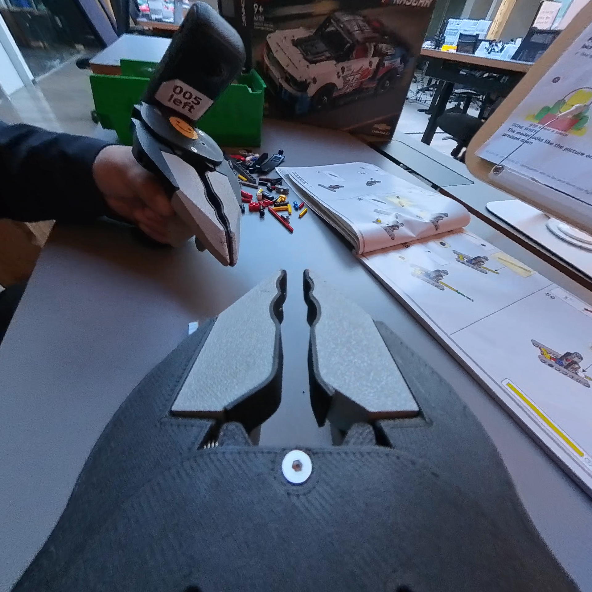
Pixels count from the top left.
1. From where this photo was taken, how far away is the spot at <437, 120>?
approximately 205.6 centimetres
2. I'm trying to tell which is farther from the camera, the spot at <95, 269> or the spot at <100, 333>.
the spot at <95, 269>
3. What is the depth value of the spot at <219, 55>?
approximately 19.0 centimetres
